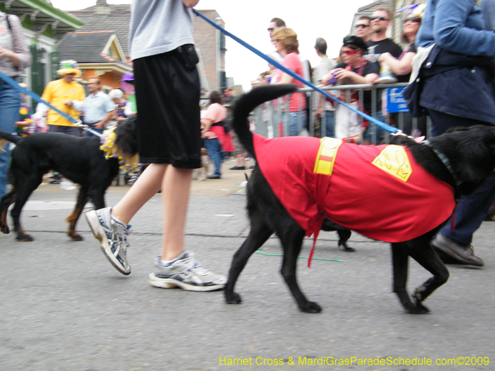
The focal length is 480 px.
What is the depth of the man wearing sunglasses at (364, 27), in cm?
638.7
